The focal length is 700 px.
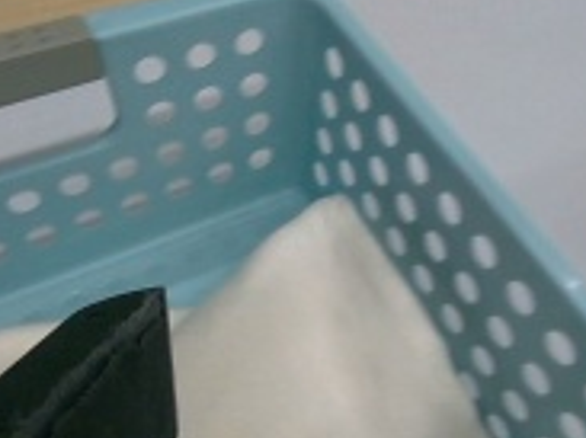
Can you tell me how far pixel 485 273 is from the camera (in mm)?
168

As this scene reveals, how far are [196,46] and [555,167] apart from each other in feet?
0.508

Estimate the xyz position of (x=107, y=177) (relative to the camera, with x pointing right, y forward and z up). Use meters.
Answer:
(-0.055, 0.223, 0.012)

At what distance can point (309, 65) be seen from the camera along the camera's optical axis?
0.716 ft

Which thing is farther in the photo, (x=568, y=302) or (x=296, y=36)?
(x=296, y=36)

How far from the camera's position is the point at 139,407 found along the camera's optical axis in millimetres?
87

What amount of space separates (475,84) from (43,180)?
0.610 ft

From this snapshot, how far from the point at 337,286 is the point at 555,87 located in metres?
0.178

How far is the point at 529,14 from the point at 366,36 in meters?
0.182

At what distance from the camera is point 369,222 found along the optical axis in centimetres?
21.8

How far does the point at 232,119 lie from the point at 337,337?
8.3 cm

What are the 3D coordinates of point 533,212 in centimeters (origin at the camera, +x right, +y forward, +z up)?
(9.4, 26.4, 0.3)

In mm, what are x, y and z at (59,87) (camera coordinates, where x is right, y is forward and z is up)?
(-60, 196, 34)

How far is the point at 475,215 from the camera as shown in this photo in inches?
6.49

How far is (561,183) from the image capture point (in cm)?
27.3

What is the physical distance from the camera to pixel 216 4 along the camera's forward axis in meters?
0.200

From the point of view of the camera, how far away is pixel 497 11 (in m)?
0.339

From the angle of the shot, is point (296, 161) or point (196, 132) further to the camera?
point (296, 161)

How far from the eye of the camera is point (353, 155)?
21.4 centimetres

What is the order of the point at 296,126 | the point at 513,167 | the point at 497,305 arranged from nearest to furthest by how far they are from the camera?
the point at 497,305 < the point at 296,126 < the point at 513,167

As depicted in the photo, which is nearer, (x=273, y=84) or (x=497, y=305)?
(x=497, y=305)

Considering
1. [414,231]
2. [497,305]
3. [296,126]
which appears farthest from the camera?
[296,126]

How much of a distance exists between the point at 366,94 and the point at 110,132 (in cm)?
7.6
